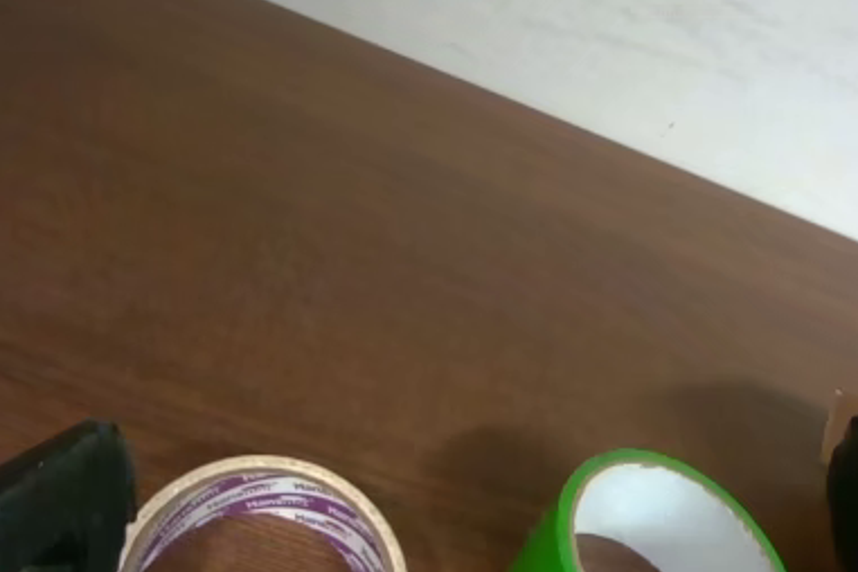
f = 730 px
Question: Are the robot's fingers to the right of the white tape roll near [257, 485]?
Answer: yep

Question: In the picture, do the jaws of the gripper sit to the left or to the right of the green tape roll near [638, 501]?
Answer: left

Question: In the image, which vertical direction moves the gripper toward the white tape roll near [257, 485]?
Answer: down

